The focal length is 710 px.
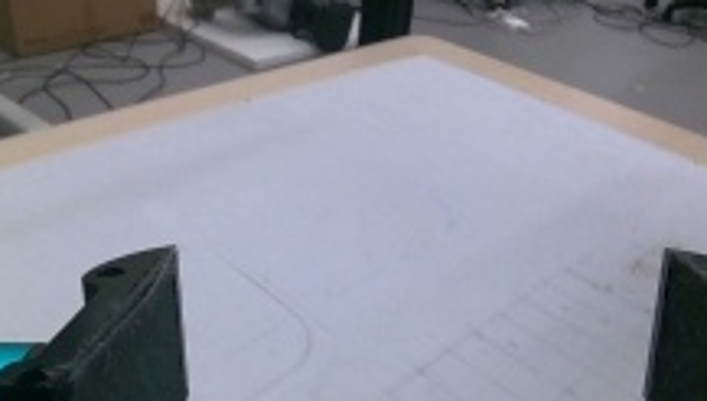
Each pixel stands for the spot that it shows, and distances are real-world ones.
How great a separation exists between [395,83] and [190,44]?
2.05m

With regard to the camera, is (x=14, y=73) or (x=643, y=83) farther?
(x=643, y=83)

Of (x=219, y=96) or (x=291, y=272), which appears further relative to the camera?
(x=219, y=96)

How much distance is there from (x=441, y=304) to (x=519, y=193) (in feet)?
0.42

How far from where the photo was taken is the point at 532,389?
28.7 cm

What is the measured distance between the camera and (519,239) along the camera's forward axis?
0.39 m

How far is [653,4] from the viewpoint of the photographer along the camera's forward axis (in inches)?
140.38

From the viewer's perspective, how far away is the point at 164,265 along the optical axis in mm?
96

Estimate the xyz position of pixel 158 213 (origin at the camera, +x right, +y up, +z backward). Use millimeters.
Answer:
(-104, -7, -378)

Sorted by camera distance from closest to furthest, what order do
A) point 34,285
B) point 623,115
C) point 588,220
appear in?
point 34,285, point 588,220, point 623,115

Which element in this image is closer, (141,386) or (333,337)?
(141,386)

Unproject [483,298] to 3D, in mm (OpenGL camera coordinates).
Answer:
(63, -47, -338)

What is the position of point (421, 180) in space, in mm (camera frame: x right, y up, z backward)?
(42, 11, -437)

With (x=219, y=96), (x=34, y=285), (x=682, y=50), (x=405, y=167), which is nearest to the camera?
(x=34, y=285)

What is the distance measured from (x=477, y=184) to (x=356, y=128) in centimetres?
10.0

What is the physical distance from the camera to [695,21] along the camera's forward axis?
135.13 inches

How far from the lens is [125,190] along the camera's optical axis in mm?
394

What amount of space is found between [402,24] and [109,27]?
133.5cm

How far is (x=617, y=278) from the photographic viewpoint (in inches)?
14.31

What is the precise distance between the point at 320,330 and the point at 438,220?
4.68 inches

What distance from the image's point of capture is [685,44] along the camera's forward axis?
310.3cm

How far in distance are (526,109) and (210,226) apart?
290 millimetres

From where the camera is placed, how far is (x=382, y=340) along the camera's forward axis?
1.001ft
